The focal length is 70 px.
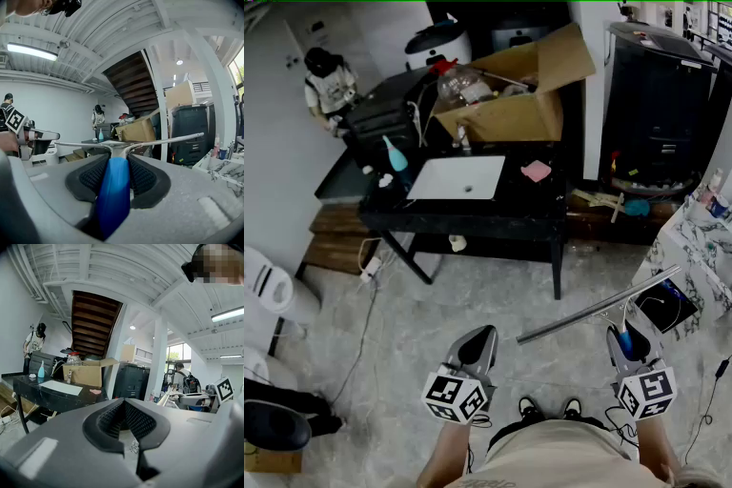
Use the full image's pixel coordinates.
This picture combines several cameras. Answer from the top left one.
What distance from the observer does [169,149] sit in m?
1.179

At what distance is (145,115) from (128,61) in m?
1.475

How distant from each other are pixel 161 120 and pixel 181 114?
32.0 cm

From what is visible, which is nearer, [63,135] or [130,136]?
[130,136]

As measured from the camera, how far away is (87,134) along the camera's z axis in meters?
2.722

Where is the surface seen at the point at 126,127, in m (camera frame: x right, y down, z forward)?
(0.070, 0.085, 1.113)

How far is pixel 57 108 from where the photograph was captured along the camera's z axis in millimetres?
1855

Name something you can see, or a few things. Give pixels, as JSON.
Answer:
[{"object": "squeegee", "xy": [114, 191]}]

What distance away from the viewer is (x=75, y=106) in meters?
2.376

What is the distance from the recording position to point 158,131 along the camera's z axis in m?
1.891

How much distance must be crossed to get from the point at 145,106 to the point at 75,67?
279.6 cm

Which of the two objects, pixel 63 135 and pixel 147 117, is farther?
pixel 63 135

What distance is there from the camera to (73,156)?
193.9 cm

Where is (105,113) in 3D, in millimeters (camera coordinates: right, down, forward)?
(-805, -421, 3557)

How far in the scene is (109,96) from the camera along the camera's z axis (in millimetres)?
3551

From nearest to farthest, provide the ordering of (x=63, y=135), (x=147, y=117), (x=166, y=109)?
(x=147, y=117), (x=166, y=109), (x=63, y=135)

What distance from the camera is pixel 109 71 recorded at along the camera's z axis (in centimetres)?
183.6

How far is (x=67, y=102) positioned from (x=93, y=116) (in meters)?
1.135
